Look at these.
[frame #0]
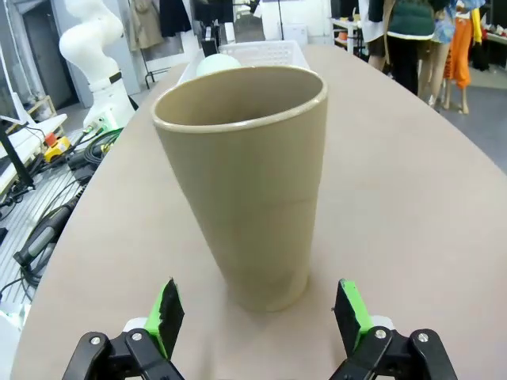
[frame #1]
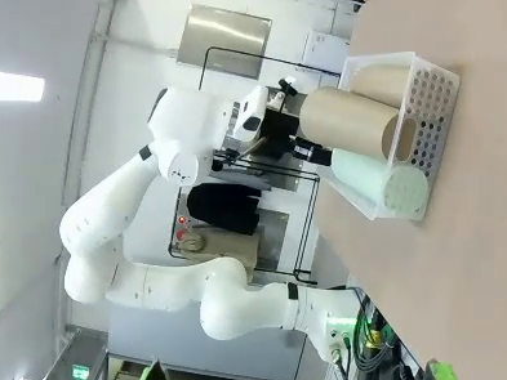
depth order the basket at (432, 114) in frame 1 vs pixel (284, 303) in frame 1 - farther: pixel (284, 303) in frame 1
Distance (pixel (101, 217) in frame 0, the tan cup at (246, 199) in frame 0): 273 millimeters
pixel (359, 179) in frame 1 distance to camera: 616 millimeters
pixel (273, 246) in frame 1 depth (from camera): 4444 millimeters
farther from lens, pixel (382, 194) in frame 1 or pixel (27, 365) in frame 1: pixel (27, 365) in frame 1
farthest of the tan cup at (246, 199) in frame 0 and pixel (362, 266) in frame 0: pixel (362, 266) in frame 0
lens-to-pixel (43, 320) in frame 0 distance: 214 millimeters
